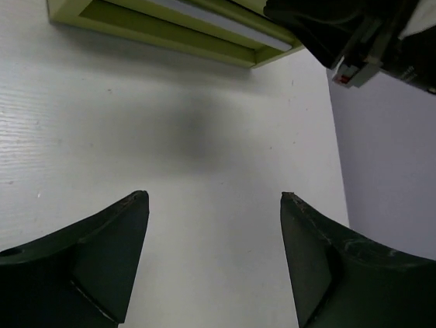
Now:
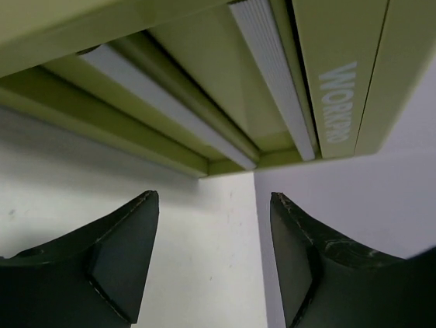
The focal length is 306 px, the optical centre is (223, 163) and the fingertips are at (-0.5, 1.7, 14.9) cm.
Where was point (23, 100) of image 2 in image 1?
[99, 23]
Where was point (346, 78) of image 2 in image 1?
out of view
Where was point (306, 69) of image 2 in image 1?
out of view
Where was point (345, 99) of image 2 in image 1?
out of view
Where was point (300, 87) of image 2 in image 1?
out of view
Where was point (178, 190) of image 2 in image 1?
[232, 79]
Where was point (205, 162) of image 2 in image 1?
[252, 53]
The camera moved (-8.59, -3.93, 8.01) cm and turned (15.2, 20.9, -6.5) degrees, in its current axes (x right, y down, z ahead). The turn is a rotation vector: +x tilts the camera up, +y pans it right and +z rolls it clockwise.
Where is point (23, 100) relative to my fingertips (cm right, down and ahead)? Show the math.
In image 1: (99, 23)
Lens distortion: small
Without the rotation = (99, 23) rotated by (-15.2, -20.9, 6.5) degrees = (-23, 71)
Shift in x = -23 - 23 = -46 px
Pixels from centre = -23 - 223 = -246 px
Depth = (focal length · move right - pixels from centre · move ahead) / shift = (306 · (-8.59) - (-246) · 8.01) / (-46) = (-2628.54 - (-1970.46)) / (-46) = -658.08 / (-46) = 14.3 cm
Right of the camera ≈ -9.5 cm
Down from the camera ≈ -3.0 cm
Offset = (right, down, depth) - fingertips = (-9.5, -3.0, 14.3) - (-0.5, 1.7, 14.9) = (-9.0, -4.7, -0.6) cm
Would the fingertips close on that exact spot? no
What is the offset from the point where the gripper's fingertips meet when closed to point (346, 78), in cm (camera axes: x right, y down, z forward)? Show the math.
In image 1: out of view, so can't triangulate
Depth by eye ≈ 14.9 cm
Right of the camera = (x - centre x) · depth / focal length = (346 - 223) · 14.9 / 306 = 6.0 cm
Down from the camera = (y - centre y) · depth / focal length = (78 - 163) · 14.9 / 306 = -4.1 cm
Offset = (right, down, depth) - fingertips = (6.0, -4.1, 14.9) - (-0.5, 1.7, 14.9) = (6.5, -5.8, 0.0) cm
Would the fingertips close on that exact spot? no
